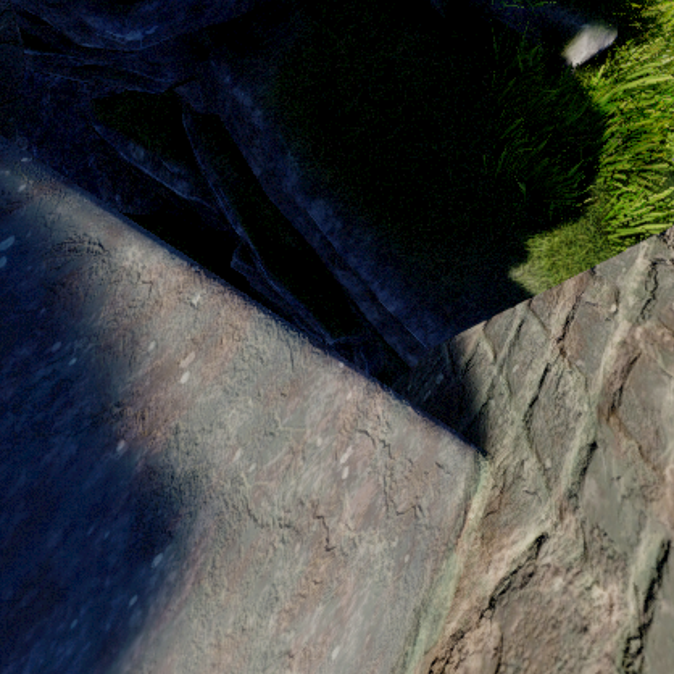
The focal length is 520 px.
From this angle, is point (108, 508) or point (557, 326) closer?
point (108, 508)

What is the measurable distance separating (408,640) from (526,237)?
4777mm

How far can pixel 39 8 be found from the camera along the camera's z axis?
4626mm

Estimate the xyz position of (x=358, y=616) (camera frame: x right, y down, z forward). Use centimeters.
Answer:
(4, 48, 92)

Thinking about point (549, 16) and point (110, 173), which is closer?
point (549, 16)

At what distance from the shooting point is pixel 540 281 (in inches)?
199

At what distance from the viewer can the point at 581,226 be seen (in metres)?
5.31

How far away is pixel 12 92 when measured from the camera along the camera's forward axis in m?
1.75

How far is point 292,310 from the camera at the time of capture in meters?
9.21

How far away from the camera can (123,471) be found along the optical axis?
34.2 inches

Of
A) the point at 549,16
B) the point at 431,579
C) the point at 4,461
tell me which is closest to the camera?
the point at 4,461

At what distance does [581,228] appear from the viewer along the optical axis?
5312 millimetres

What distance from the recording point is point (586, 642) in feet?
2.18

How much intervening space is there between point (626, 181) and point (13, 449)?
6.73m

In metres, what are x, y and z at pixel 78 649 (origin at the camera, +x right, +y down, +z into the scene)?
(-0.35, 0.43, 0.79)

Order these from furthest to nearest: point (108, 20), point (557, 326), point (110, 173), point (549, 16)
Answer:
point (110, 173), point (549, 16), point (108, 20), point (557, 326)

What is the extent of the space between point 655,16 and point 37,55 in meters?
6.90

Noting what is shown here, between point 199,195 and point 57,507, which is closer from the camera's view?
point 57,507

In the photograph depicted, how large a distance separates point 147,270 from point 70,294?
0.41 feet

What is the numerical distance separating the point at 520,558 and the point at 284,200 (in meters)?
5.06

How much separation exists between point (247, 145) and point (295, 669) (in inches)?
216

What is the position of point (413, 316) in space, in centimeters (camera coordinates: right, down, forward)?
(84, -22, 536)

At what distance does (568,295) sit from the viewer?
4.03ft
